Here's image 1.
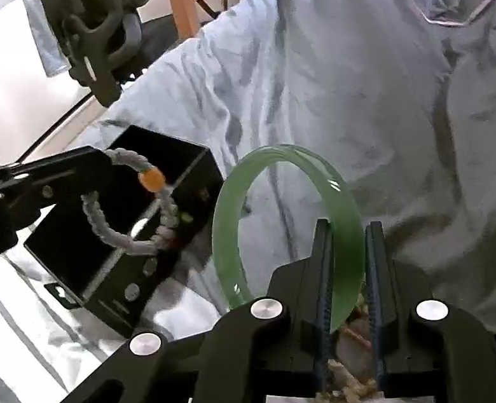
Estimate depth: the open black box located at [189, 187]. 335mm
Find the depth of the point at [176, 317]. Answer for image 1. 299mm
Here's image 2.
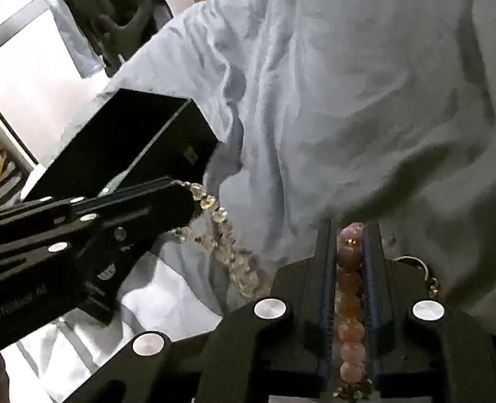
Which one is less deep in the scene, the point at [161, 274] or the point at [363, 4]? The point at [161, 274]
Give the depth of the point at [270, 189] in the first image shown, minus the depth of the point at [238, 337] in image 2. 283mm
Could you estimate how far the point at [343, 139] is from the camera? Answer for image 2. 237mm
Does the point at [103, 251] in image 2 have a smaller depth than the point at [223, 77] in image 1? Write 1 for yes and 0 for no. 1
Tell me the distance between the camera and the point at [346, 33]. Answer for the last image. 295mm
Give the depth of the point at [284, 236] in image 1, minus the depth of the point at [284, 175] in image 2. 60mm
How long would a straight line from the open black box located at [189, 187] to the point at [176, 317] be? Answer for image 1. 108mm
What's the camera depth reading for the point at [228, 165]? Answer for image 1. 400mm
